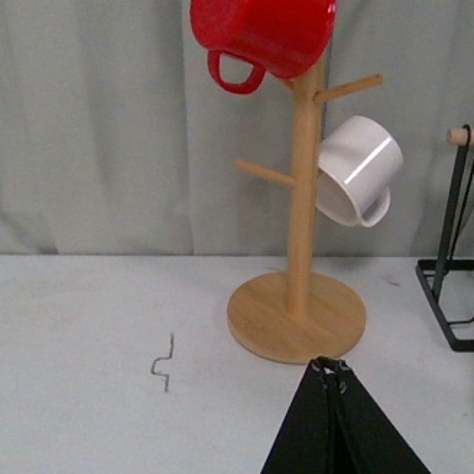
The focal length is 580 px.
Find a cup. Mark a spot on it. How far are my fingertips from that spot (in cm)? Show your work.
Where the fingertips would meet: at (315, 364), depth ~ 10.2 cm
Cup: at (262, 9), depth ~ 33.9 cm
Ahead = object depth - fingertip depth = 33.9 - 10.2 = 23.7 cm
Right of the fingertips ~ -1.0 cm
Down from the fingertips ~ -15.9 cm
Total distance = sqrt(ahead**2 + right**2 + down**2) = sqrt(23.7**2 + (-1.0)**2 + (-15.9)**2) = 28.6 cm
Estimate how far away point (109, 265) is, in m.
0.600
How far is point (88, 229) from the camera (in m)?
0.590
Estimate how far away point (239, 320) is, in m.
0.508
